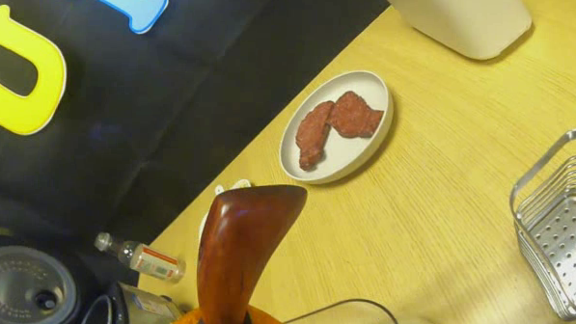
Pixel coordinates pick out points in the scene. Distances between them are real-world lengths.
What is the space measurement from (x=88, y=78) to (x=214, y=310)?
0.71 metres

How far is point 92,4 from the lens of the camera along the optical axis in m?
0.50

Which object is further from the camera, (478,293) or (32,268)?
(32,268)

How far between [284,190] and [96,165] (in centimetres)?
77.0

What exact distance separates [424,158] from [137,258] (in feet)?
1.77

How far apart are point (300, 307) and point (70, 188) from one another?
0.73 metres

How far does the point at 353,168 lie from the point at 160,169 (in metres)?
0.53

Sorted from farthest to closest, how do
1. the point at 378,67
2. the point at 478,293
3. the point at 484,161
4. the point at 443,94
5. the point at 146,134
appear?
the point at 146,134
the point at 378,67
the point at 443,94
the point at 484,161
the point at 478,293

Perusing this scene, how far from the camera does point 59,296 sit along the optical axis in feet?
1.24

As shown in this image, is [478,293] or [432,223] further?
[432,223]

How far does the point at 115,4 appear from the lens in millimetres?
515

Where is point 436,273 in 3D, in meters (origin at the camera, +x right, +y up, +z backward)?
(0.148, -0.115, -0.255)

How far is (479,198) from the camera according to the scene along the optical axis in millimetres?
264

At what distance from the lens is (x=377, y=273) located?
0.30 metres

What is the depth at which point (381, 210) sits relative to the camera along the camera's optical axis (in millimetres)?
352

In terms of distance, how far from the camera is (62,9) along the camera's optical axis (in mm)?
481

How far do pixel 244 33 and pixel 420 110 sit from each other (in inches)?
16.72

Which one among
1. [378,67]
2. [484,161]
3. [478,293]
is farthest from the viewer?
[378,67]

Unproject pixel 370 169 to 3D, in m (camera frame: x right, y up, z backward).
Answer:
(0.111, -0.010, -0.403)

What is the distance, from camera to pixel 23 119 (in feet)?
1.86

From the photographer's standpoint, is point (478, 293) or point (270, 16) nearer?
point (478, 293)

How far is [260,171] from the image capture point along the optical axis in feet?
2.04

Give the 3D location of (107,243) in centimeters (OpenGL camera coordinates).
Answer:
(-34.4, -17.9, -50.7)
